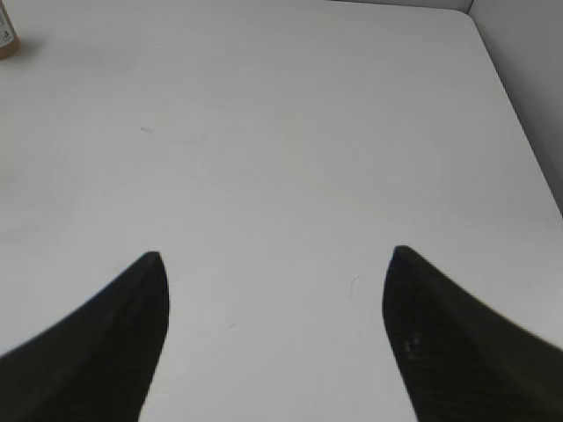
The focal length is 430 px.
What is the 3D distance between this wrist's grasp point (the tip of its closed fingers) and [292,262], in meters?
0.24

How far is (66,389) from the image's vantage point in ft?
0.21

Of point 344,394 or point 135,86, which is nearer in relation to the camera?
point 344,394

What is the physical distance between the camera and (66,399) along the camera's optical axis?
63mm

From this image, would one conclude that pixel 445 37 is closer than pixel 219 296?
No

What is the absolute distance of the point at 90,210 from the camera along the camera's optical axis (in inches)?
14.70

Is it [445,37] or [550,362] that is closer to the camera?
[550,362]

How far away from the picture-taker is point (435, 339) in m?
0.09

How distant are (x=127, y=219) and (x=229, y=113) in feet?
0.52

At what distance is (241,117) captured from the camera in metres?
0.46

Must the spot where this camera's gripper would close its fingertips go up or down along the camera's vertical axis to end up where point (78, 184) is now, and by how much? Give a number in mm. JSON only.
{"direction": "up", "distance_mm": 35}

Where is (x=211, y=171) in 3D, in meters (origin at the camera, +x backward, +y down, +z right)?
(-0.409, -0.022, -0.068)

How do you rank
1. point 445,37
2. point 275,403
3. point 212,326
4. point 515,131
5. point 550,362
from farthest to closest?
point 445,37 > point 515,131 > point 212,326 > point 275,403 > point 550,362

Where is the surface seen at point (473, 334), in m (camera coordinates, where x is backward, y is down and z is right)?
(-0.079, 0.025, 0.034)

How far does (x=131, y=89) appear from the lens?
473 mm

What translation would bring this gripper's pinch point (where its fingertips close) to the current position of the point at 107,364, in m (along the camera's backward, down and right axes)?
(0.042, 0.005, -0.031)

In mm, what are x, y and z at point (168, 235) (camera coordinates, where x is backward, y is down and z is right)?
(-363, 34, -96)

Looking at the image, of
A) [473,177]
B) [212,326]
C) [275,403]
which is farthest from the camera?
[473,177]

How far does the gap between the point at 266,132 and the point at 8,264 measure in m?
0.25

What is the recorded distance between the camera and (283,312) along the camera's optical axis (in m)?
0.33

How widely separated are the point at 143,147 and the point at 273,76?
0.17 metres

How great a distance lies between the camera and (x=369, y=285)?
0.35 metres

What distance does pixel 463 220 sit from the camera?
15.44 inches

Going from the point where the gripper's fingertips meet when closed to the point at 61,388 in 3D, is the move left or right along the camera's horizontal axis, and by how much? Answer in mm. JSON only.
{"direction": "left", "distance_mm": 30}

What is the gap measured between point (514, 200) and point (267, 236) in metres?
0.24

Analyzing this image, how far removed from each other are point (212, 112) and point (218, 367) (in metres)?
0.26

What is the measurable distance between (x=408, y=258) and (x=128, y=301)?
6.8 cm
